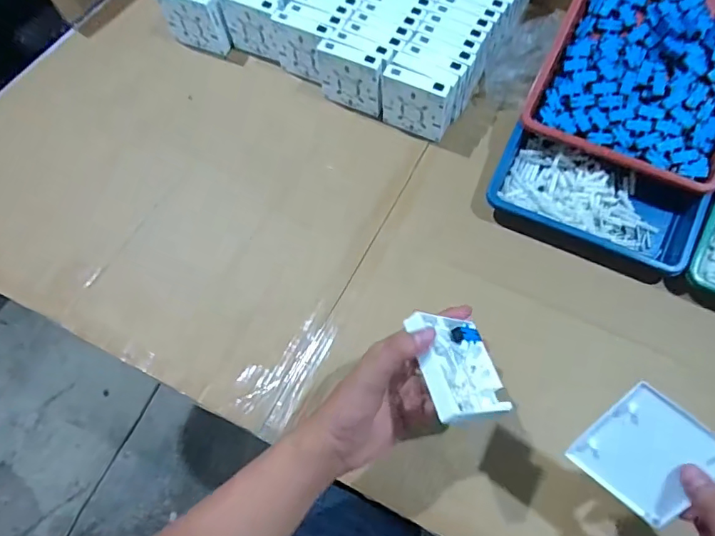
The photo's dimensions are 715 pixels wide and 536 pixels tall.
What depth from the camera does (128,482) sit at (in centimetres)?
121.8

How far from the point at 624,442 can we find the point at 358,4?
1.958 feet

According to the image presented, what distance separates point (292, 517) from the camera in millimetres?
384

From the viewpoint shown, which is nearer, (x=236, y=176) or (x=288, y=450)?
(x=288, y=450)

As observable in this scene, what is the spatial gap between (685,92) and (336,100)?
43.3 cm

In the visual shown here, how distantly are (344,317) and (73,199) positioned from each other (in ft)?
1.292

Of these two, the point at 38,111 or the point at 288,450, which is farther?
the point at 38,111

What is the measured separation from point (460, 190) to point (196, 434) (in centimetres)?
93.9

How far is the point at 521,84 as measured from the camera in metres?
0.651

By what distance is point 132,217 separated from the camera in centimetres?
65.8

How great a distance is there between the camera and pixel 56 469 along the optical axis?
49.00 inches

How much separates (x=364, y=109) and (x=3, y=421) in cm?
122.8

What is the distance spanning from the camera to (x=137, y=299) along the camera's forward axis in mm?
599

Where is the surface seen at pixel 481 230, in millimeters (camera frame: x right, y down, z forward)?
(155, -47, 600)

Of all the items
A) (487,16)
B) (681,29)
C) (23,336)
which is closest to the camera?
(681,29)

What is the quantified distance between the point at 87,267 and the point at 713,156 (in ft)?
2.431

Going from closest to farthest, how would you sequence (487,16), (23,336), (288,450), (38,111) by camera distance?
1. (288,450)
2. (487,16)
3. (38,111)
4. (23,336)

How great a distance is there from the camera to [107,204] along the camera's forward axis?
666mm

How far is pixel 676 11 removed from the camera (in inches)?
21.51

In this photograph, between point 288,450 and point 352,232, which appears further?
point 352,232

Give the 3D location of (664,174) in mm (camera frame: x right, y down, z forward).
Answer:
(354, -107, 539)

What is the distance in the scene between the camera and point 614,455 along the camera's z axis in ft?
1.155

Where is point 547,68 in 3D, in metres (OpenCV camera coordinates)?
(0.228, -0.239, 0.571)
